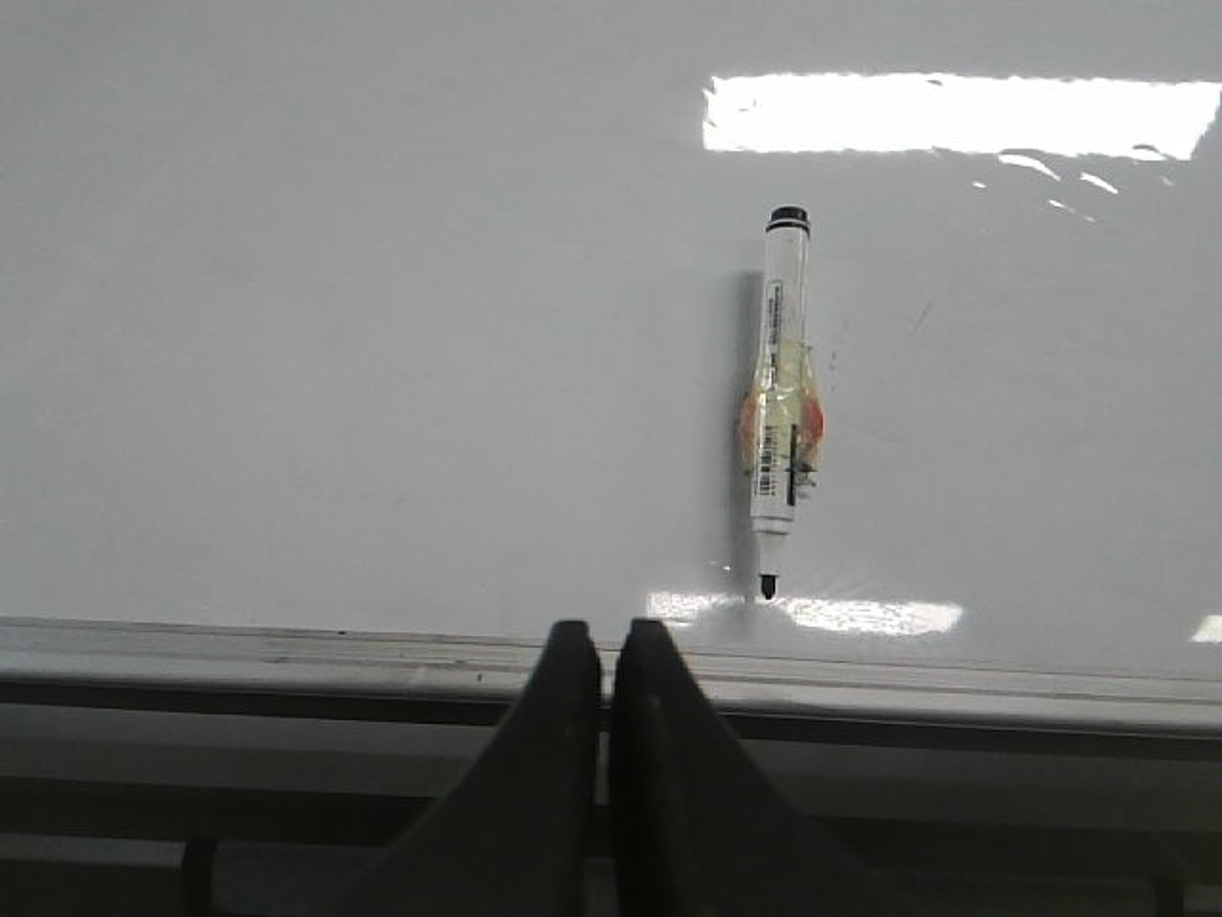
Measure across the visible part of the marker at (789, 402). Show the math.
Real size ≈ 2.6 cm
Edges: (745, 402), (818, 402)
Size in pixels = 818 - 745 = 73 px
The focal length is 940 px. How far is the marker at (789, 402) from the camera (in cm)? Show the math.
Distance from the camera = focal length * real size / size in pixels = 940 * 2.6 / 73 = 33.5 cm
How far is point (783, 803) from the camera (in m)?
0.077
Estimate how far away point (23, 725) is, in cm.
30.9
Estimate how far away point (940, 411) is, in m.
0.345
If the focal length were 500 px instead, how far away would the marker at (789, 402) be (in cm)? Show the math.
Distance from the camera = focal length * real size / size in pixels = 500 * 2.6 / 73 = 17.8 cm
